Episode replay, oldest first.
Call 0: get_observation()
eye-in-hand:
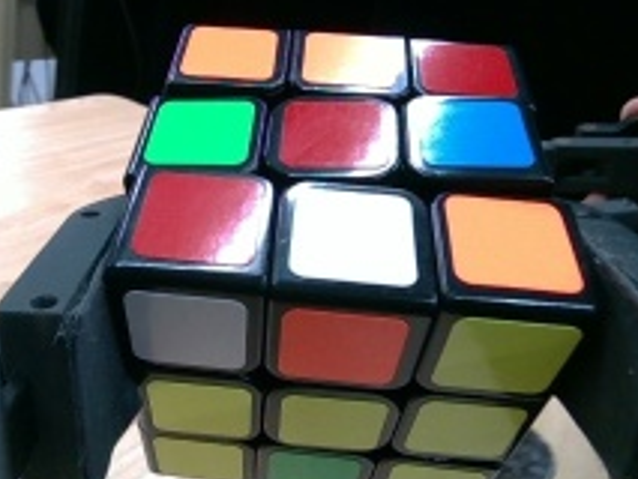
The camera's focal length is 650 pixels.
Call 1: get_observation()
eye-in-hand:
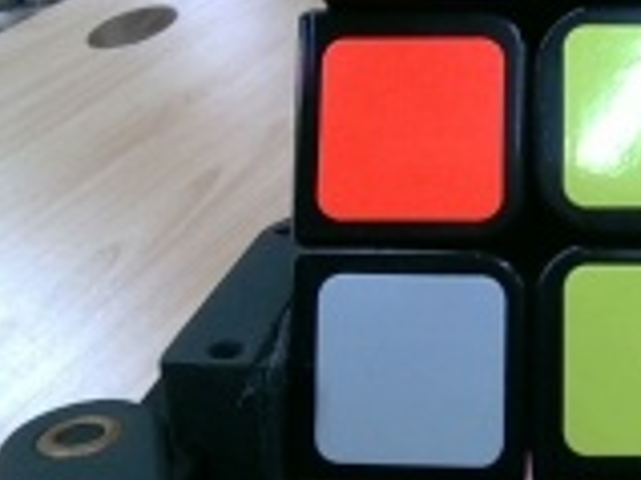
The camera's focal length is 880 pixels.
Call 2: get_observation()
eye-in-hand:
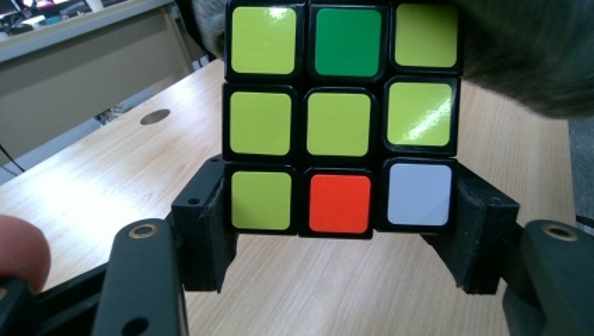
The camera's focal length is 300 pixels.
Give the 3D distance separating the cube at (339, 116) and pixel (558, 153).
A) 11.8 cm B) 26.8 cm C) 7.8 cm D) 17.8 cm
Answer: B) 26.8 cm
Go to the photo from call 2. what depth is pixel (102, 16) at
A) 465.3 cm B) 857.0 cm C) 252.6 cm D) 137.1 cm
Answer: D) 137.1 cm
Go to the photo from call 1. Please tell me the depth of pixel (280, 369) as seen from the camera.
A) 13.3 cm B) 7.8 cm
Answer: B) 7.8 cm
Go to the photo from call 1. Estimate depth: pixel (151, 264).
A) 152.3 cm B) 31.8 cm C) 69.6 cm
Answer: B) 31.8 cm
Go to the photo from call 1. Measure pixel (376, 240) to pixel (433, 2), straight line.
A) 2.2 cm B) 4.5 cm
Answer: A) 2.2 cm
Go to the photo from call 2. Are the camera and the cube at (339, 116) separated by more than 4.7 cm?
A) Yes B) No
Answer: A) Yes
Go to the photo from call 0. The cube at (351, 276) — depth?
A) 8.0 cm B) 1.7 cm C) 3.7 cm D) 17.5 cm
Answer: A) 8.0 cm
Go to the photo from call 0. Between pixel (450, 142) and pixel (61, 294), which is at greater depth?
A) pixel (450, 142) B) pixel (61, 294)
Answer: A) pixel (450, 142)
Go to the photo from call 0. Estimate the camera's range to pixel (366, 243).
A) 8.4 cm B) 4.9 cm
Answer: A) 8.4 cm
